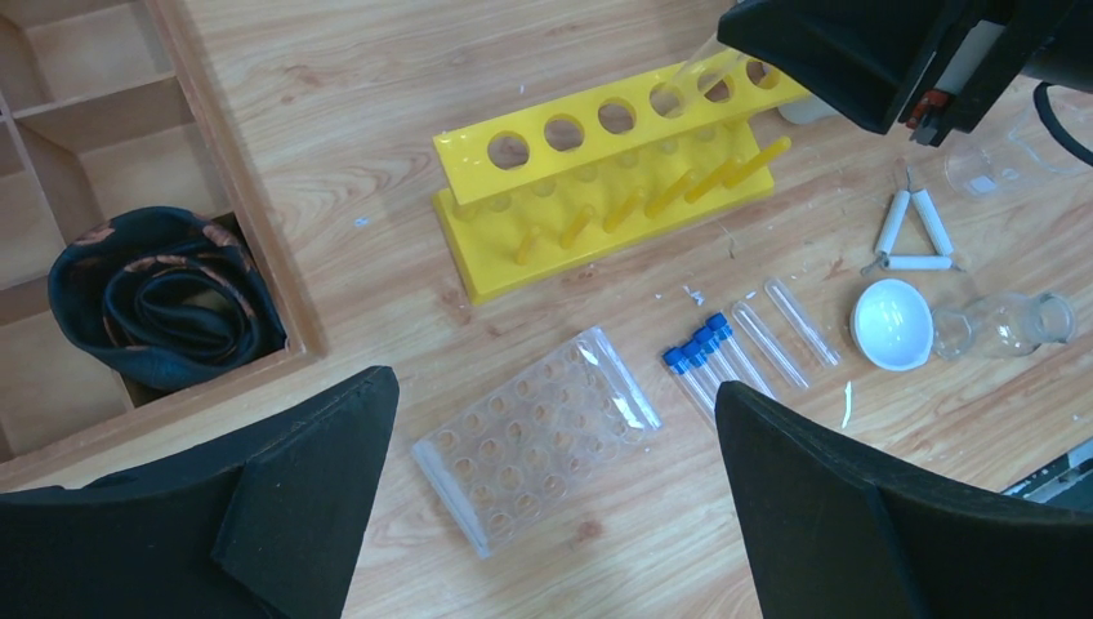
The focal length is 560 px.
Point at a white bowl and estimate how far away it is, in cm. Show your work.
Position in the image: (893, 321)
Edges: (892, 279), (892, 370)
Size in the image = 370 - 279 = 91 px
True size: about 6.6 cm
Distance = focal length * true size / size in the image = 560 * 6.6 / 91 = 40.6 cm
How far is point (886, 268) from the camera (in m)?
0.419
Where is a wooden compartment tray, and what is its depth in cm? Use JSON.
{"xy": [119, 145], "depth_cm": 33.5}
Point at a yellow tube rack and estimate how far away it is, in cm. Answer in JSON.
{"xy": [540, 216], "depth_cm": 36.5}
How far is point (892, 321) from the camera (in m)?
0.401
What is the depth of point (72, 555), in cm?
5.2
